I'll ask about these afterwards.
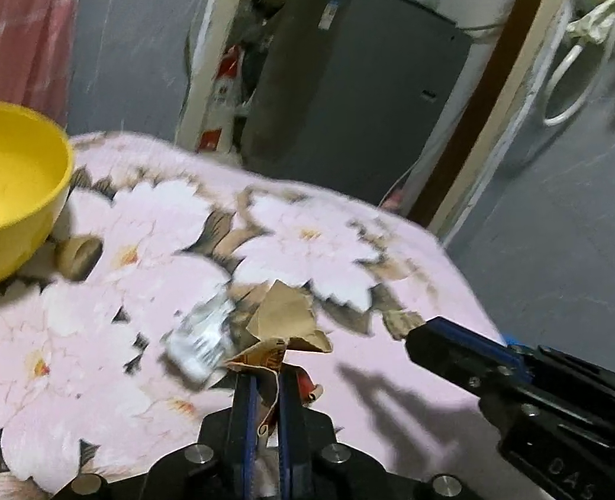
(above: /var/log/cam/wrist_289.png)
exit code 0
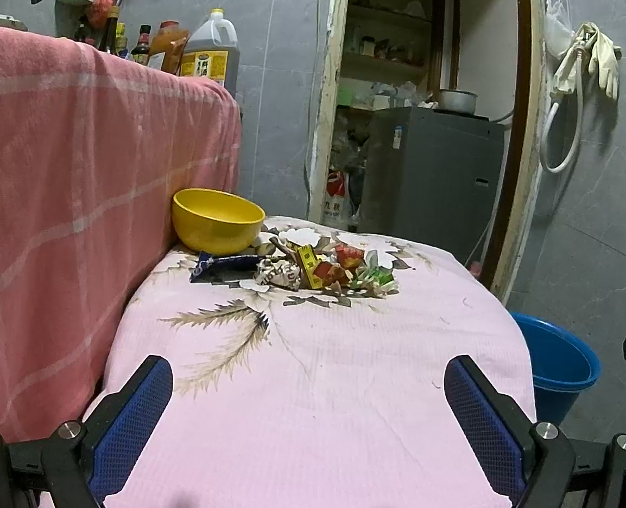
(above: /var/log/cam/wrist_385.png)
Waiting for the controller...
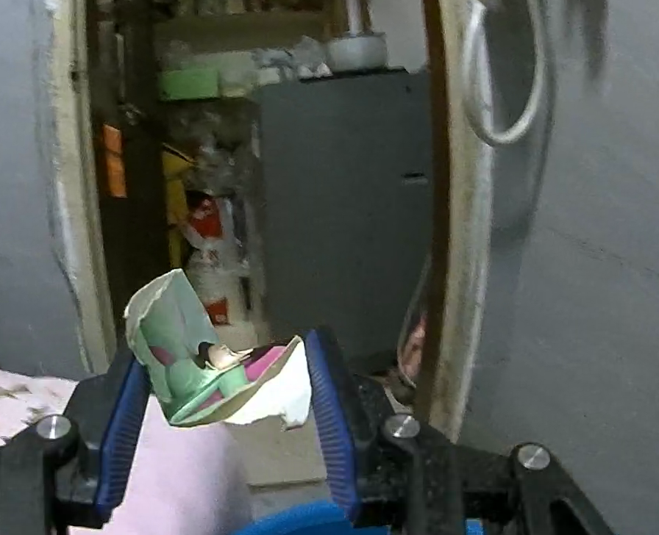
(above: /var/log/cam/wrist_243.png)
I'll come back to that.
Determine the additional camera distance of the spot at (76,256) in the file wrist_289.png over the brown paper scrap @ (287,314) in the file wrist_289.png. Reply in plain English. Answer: With the brown paper scrap @ (287,314) in the file wrist_289.png set to zero depth, the spot at (76,256) in the file wrist_289.png sits at 32mm.
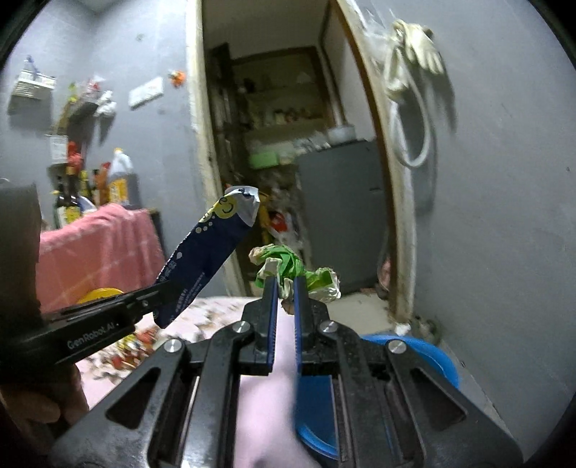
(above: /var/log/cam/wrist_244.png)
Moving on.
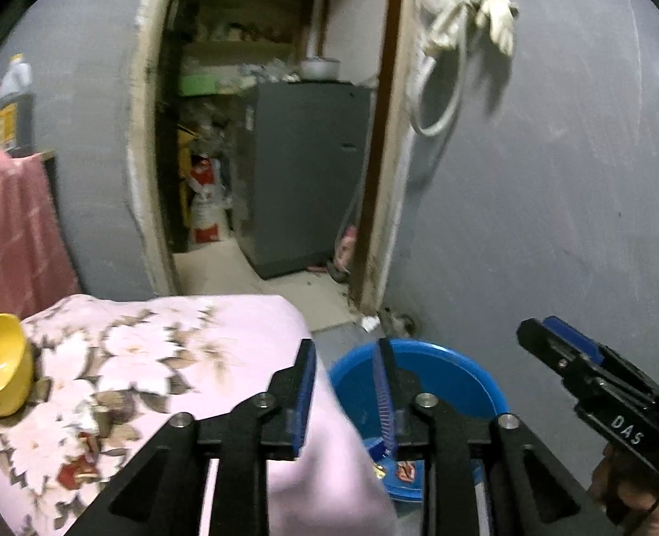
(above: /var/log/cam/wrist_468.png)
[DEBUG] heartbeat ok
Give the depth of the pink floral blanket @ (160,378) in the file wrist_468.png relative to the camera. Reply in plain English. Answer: The distance between the lens and the pink floral blanket @ (160,378) in the file wrist_468.png is 218mm.
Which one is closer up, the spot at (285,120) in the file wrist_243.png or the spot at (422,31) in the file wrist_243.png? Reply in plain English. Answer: Comparing how far the spot at (285,120) in the file wrist_243.png and the spot at (422,31) in the file wrist_243.png are from the camera, the nearer is the spot at (285,120) in the file wrist_243.png.
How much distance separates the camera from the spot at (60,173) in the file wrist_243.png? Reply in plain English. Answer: The depth of the spot at (60,173) in the file wrist_243.png is 644mm.
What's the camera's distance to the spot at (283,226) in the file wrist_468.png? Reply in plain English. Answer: From the lens, the spot at (283,226) in the file wrist_468.png is about 1145mm away.
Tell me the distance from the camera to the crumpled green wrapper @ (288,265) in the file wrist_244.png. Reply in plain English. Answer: Relative to the camera, the crumpled green wrapper @ (288,265) in the file wrist_244.png sits at a depth of 142mm.
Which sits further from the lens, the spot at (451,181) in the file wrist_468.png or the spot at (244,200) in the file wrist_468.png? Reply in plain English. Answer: Between the spot at (244,200) in the file wrist_468.png and the spot at (451,181) in the file wrist_468.png, the greater distance from the camera belongs to the spot at (244,200) in the file wrist_468.png.
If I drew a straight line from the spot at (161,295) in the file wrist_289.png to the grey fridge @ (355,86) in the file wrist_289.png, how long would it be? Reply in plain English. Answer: Between the spot at (161,295) in the file wrist_289.png and the grey fridge @ (355,86) in the file wrist_289.png, the distance is 996mm.
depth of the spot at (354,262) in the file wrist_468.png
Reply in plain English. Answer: Seen from the camera, the spot at (354,262) in the file wrist_468.png lies at a depth of 1089mm.
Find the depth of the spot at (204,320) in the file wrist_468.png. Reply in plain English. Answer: The camera is separated from the spot at (204,320) in the file wrist_468.png by 287mm.
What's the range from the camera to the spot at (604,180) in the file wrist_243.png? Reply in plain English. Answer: Relative to the camera, the spot at (604,180) in the file wrist_243.png sits at a depth of 596mm.
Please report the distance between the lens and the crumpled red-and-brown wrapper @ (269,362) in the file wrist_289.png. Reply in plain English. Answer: Relative to the camera, the crumpled red-and-brown wrapper @ (269,362) in the file wrist_289.png sits at a depth of 120mm.
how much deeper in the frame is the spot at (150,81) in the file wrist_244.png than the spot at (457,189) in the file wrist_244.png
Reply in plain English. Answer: The front-to-back separation from the spot at (457,189) in the file wrist_244.png back to the spot at (150,81) in the file wrist_244.png is 94mm.
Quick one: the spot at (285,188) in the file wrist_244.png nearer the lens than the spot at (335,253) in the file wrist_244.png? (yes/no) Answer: no
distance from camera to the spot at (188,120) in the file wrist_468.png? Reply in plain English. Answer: Measured from the camera, the spot at (188,120) in the file wrist_468.png is 1333mm away.
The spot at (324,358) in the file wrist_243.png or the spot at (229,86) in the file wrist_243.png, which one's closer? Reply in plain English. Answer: Measured from the camera, the closer of the spot at (229,86) in the file wrist_243.png and the spot at (324,358) in the file wrist_243.png is the spot at (324,358) in the file wrist_243.png.
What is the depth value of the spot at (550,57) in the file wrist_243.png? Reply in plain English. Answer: The spot at (550,57) in the file wrist_243.png has a depth from the camera of 658mm.
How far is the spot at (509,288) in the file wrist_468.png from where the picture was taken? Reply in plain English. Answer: The range from the camera to the spot at (509,288) in the file wrist_468.png is 624mm.
